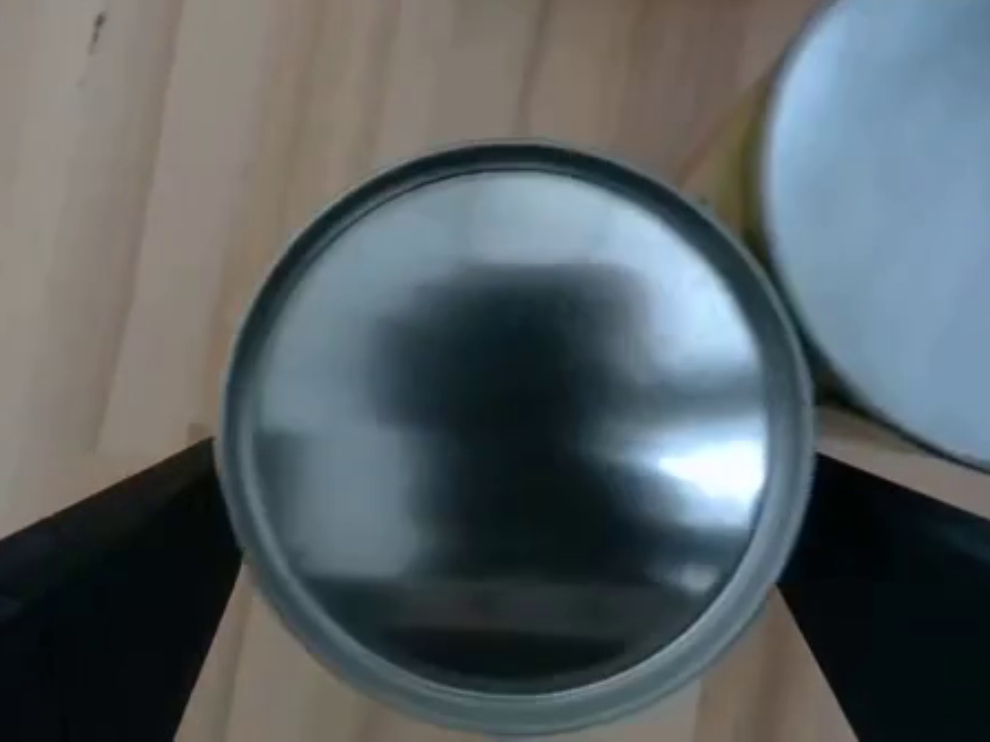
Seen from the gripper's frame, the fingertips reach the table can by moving 0.4 centimetres to the left, 2.2 centimetres up and 2.7 centimetres back.
